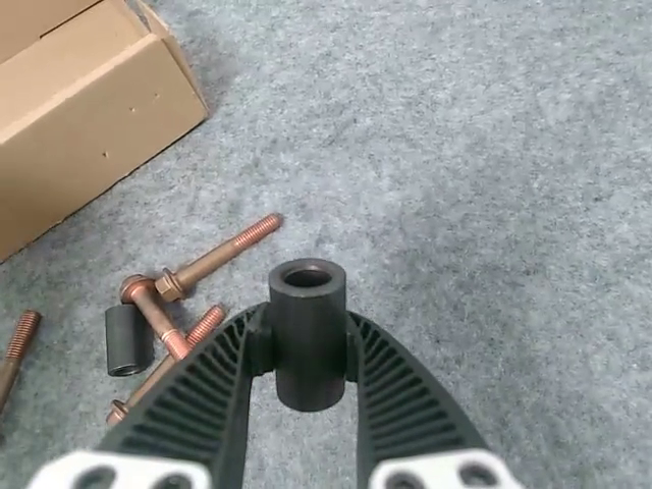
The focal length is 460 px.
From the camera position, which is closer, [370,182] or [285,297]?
[285,297]

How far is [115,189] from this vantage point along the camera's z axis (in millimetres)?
299

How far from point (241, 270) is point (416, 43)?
190 mm

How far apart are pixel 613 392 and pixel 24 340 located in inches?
11.87

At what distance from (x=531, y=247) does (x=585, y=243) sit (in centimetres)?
2.6

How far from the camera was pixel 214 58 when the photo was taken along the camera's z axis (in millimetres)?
336

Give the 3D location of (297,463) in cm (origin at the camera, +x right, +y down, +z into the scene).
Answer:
(-1.7, 10.1, 21.3)

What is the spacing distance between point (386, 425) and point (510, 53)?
274 mm

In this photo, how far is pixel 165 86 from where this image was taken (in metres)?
0.265

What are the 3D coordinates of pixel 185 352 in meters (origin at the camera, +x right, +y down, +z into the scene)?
(-0.073, 0.053, 0.225)

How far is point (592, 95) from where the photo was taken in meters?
0.267

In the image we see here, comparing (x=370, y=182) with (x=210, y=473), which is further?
(x=370, y=182)

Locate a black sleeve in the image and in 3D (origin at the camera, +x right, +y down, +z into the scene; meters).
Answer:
(306, 305), at (-0.007, 0.015, 0.112)

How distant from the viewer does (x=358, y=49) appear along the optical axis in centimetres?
31.4

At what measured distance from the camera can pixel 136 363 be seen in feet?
0.765

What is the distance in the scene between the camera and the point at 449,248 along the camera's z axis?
0.243 m

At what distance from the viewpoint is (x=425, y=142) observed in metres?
0.273

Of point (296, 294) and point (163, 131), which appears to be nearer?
point (296, 294)
